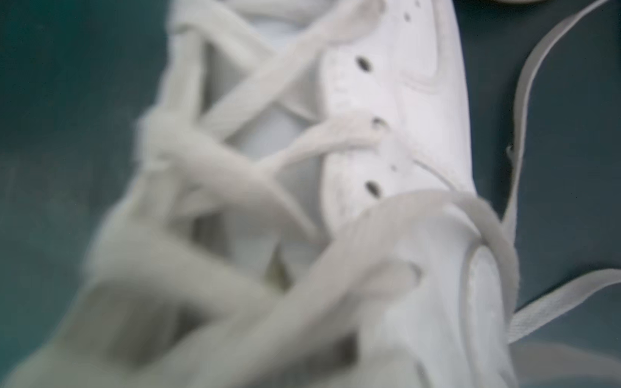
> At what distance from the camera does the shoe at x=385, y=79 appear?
~0.07 meters
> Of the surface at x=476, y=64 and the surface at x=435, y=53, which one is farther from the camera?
the surface at x=476, y=64
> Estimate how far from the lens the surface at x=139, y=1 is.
~0.11 meters
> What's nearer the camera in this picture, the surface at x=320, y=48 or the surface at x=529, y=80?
the surface at x=320, y=48
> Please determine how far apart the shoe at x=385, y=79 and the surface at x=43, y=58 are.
~0.17 meters
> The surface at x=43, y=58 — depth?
~0.12 meters
